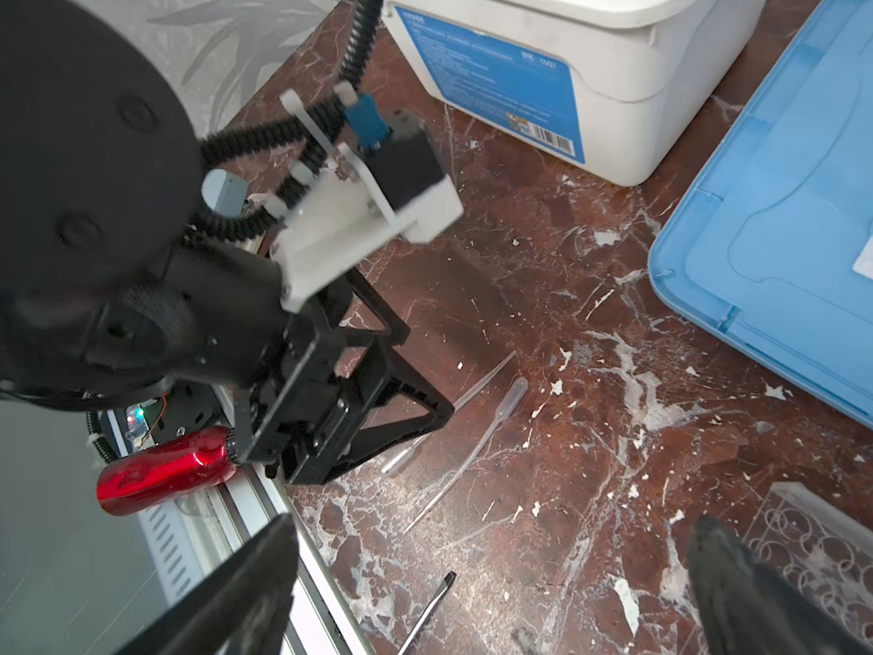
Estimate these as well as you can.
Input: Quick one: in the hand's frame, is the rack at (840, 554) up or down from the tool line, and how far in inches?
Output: Down: 5 inches
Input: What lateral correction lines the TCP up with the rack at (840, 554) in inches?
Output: Right: 8 inches
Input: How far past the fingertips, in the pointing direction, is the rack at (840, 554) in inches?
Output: 3 inches
